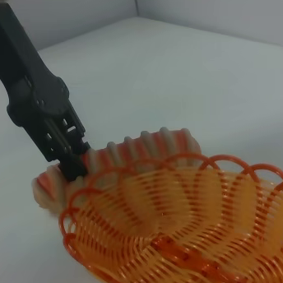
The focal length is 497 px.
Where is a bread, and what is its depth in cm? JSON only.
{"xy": [140, 146], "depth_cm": 42.2}
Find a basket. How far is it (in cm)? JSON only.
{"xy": [205, 253], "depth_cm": 33.8}
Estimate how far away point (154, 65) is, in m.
0.713
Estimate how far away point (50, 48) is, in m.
0.914
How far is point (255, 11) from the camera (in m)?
0.681
